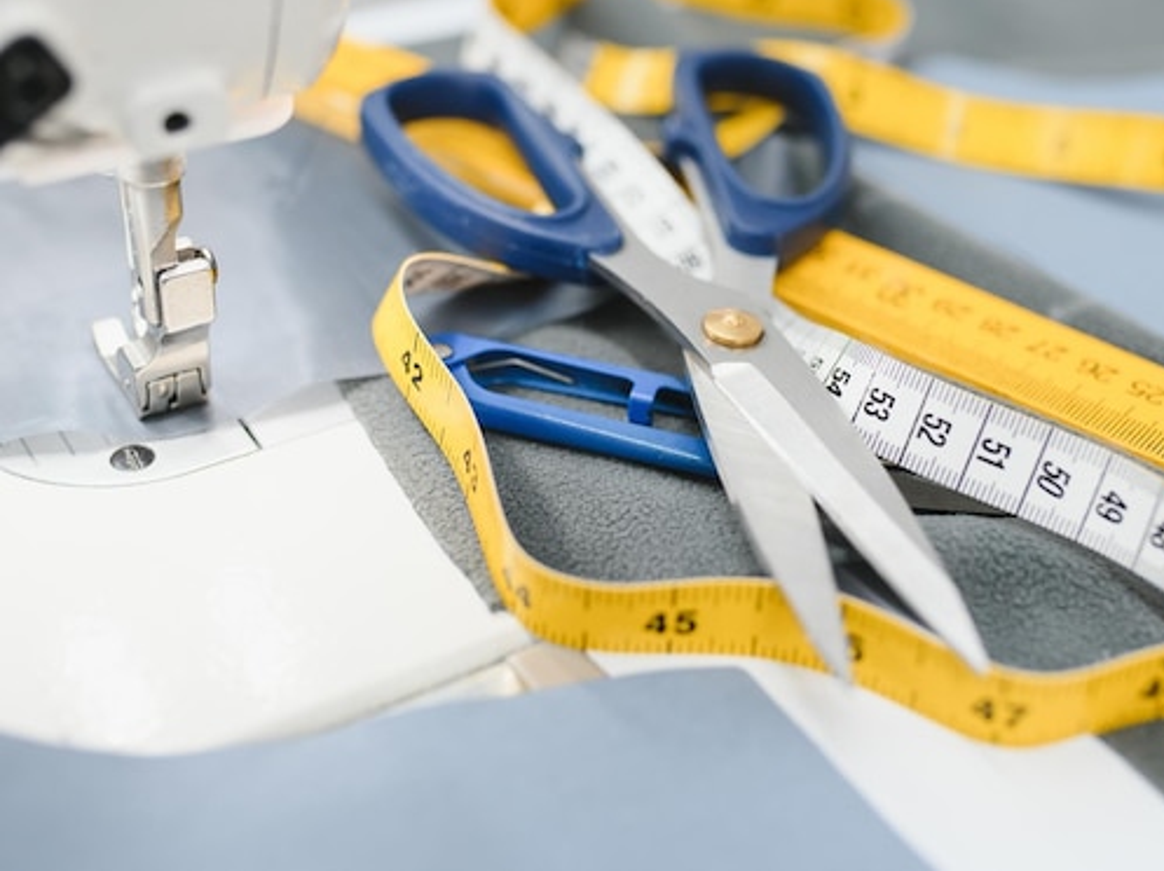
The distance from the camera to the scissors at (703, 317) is 44 cm.
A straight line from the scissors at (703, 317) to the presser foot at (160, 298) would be 9 cm long.
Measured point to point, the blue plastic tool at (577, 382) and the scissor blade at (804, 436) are 5 cm apart.
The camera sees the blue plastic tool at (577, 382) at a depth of 45 cm.
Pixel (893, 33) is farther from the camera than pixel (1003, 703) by 18 cm.
